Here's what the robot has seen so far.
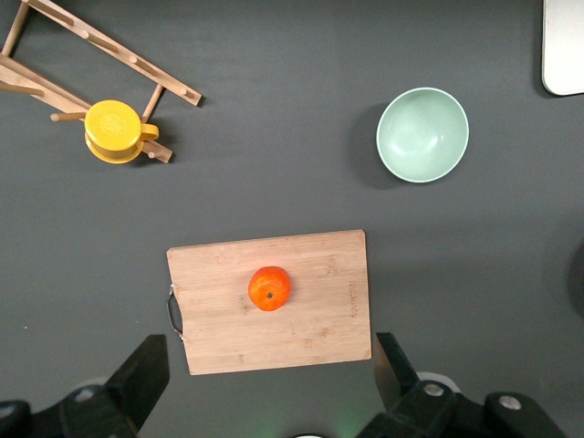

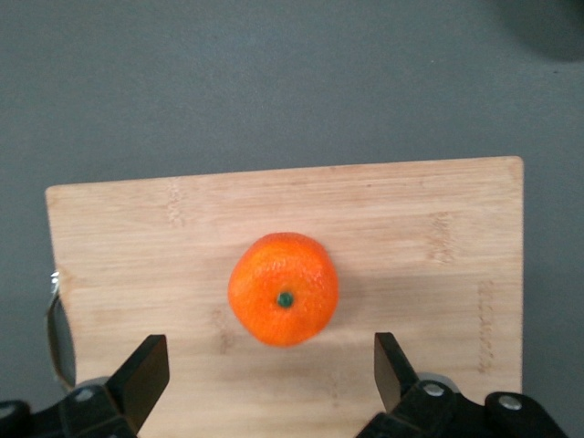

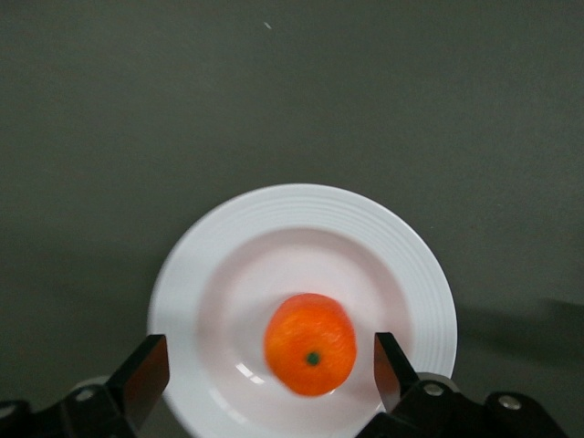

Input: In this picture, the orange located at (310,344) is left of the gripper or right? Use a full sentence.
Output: For alignment with the orange located at (310,344), the direction of travel is right.
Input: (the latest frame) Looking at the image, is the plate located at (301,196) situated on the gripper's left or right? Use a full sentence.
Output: The side of the gripper that the plate located at (301,196) is on is the right.
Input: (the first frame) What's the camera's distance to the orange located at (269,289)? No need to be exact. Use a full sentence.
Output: The distance between the lens and the orange located at (269,289) is 0.54 meters.
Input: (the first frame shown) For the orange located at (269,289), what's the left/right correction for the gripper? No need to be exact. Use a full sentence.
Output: I need to move sideways to line up with the orange located at (269,289), and the move is 0.03 meters left.
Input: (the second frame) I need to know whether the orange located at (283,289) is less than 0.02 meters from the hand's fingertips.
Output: no
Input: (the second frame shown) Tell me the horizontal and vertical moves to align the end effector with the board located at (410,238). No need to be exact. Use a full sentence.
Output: To center the board located at (410,238) on the tool axis, the gripper moves 0.09 meters right and 0.04 meters up.
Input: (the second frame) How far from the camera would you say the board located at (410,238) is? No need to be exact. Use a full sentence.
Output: In camera coordinates, the board located at (410,238) has a depth of 0.24 meters.
